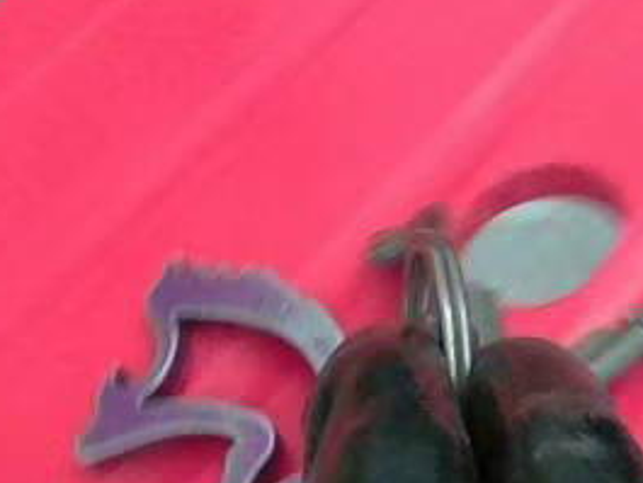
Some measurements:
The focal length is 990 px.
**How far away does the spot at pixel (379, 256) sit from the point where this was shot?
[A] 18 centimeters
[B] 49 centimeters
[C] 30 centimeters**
[A]

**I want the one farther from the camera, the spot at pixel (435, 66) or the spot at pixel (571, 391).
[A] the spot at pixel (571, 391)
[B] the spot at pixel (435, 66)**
[B]

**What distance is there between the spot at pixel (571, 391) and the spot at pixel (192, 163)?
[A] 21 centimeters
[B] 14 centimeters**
[B]

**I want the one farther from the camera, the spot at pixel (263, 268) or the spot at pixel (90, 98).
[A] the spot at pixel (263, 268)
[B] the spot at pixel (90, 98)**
[B]

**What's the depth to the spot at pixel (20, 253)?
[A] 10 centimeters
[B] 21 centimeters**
[B]

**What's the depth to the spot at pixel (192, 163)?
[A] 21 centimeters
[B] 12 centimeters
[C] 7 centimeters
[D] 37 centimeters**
[A]

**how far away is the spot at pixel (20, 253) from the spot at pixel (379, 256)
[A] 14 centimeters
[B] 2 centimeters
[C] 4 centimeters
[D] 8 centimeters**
[D]

